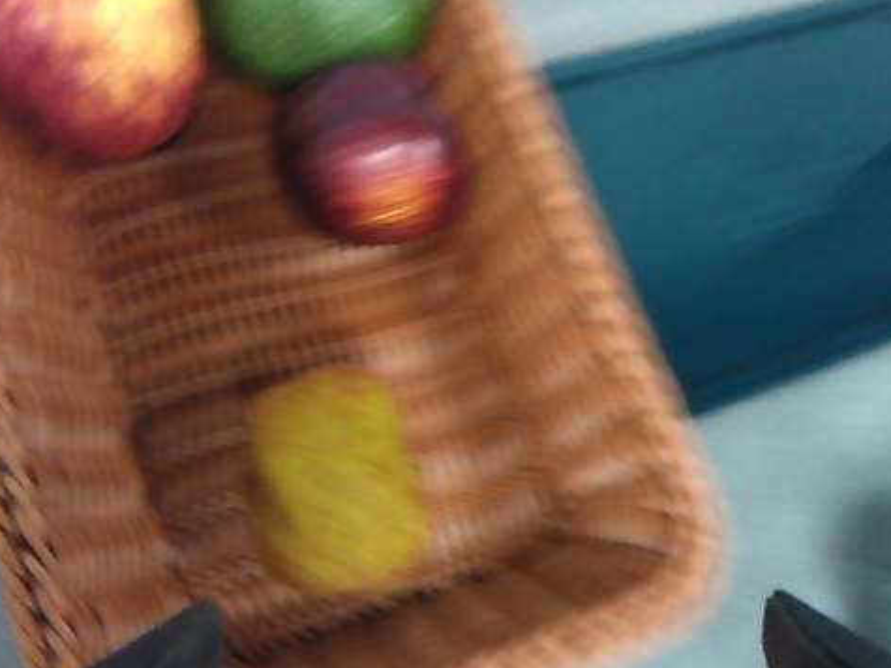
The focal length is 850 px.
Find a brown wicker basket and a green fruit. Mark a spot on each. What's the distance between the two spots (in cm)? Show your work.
Brown wicker basket: pixel (113, 301), depth ≈ 29.7 cm
Green fruit: pixel (284, 21), depth ≈ 28.4 cm
Offset in the image plane ≈ 11.0 cm
Depth offset = 29.7 - 28.4 = 1.3 cm
Total distance = √(offset in the image plane² + depth offset²) = √(11.0² + 1.3²) = 11.1 cm
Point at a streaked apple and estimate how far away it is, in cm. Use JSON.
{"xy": [89, 49], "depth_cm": 25.1}
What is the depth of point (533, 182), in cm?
28.6
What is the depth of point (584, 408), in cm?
29.2
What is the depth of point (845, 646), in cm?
10.2
